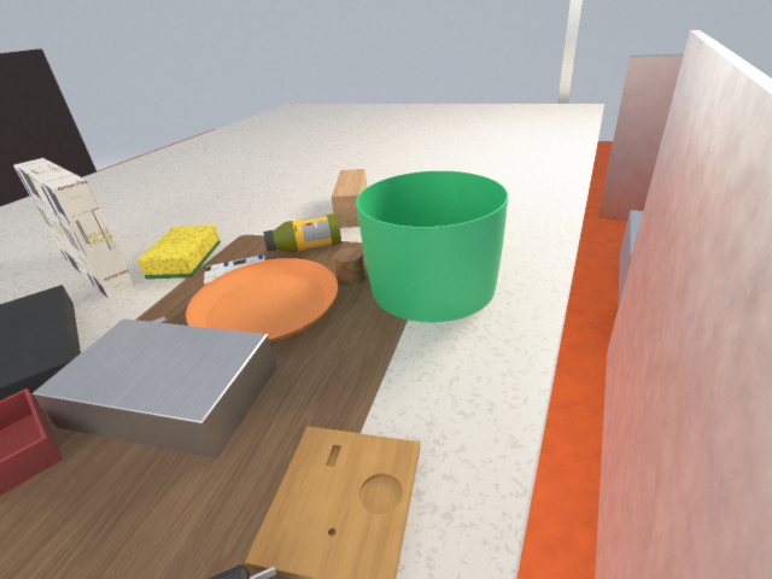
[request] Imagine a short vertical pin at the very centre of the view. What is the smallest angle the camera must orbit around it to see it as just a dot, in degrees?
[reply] 57 degrees
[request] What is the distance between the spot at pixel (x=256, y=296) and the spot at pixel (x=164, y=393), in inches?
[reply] 8.2 inches
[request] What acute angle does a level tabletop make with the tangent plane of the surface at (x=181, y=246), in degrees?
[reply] 0 degrees
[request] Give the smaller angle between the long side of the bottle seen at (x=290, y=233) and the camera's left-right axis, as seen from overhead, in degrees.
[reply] 14 degrees
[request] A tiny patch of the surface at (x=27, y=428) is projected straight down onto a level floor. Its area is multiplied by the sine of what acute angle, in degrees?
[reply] 90 degrees
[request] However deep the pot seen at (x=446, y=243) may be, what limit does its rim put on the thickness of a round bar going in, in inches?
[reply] 6.5 inches
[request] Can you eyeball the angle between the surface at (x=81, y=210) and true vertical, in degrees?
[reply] 0 degrees
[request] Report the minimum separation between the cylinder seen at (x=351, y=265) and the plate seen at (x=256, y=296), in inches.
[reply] 0.3 inches
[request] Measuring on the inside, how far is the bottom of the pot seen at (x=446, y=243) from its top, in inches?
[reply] 4.6 inches
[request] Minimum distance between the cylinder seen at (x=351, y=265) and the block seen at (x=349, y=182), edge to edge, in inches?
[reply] 5.7 inches
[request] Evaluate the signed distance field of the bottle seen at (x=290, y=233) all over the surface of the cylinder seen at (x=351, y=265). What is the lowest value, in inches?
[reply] 2.8 inches
